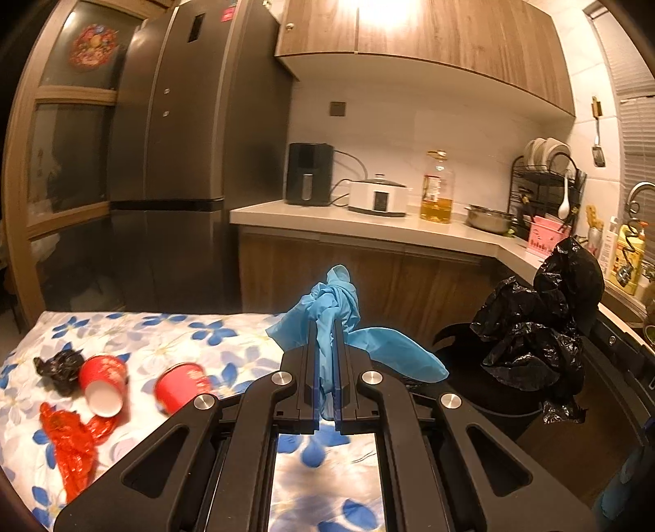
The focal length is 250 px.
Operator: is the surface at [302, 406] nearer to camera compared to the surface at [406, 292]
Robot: Yes
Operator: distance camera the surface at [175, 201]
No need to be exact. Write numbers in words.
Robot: Seven hundred eighty-six millimetres
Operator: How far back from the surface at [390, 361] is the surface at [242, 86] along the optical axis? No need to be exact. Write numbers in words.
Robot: Six hundred one millimetres
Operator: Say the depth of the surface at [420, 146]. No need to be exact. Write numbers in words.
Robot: One thousand one hundred seventy-eight millimetres
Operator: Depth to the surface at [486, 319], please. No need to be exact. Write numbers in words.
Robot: One hundred thirty-seven millimetres
